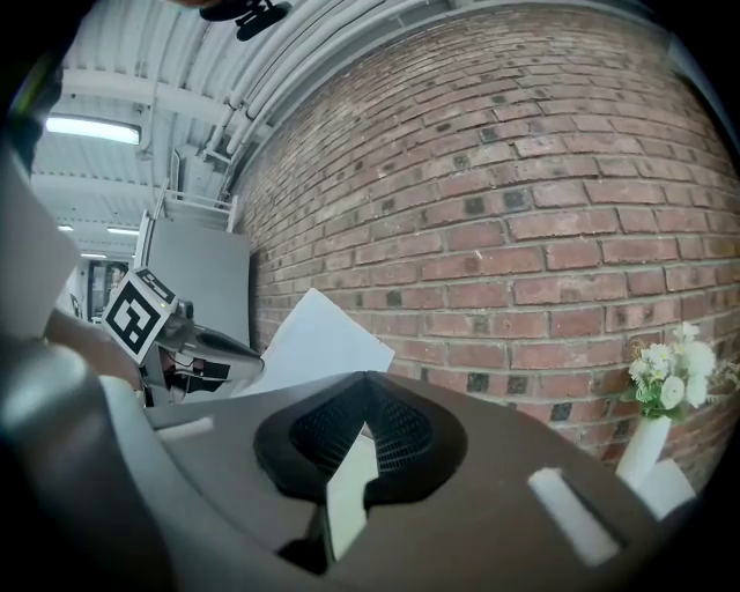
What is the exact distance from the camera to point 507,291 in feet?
0.884

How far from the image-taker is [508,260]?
0.879 feet

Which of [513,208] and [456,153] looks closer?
[513,208]

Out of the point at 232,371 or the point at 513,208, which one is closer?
the point at 232,371

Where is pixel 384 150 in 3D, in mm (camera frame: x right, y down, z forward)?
(39, -404, 423)

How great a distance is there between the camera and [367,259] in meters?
0.446

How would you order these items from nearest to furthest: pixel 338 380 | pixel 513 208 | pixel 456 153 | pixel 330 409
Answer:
pixel 330 409
pixel 338 380
pixel 513 208
pixel 456 153

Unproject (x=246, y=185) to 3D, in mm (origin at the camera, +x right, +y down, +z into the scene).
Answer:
(-1112, -946, 1230)

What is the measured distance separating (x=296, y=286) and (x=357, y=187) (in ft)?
1.342

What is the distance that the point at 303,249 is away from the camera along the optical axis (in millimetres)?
615

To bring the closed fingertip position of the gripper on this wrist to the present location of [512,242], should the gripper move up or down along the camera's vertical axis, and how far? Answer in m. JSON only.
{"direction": "up", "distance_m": 0.142}

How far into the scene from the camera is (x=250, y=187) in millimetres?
1141

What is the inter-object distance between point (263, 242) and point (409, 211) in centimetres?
83.6

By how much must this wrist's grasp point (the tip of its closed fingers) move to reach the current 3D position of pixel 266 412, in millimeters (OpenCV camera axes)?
(-33, -6, -53)

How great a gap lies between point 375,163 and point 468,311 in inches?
18.28

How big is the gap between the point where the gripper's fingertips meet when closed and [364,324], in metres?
0.342

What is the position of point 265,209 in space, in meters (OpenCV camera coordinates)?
(-0.616, -0.474, 0.876)

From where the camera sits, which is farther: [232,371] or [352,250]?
[352,250]

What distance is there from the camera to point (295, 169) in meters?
0.706

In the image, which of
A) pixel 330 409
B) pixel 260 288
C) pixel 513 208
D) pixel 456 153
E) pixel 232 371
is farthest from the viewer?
pixel 260 288

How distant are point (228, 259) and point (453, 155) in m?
0.975

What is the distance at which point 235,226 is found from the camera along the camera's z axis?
4.259 ft

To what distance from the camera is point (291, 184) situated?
2.327ft

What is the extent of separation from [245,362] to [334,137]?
79.8 centimetres

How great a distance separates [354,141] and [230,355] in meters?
0.684

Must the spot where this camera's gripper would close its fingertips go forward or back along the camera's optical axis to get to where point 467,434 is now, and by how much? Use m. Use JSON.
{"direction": "back", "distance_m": 0.062}

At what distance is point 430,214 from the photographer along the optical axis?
35.4cm
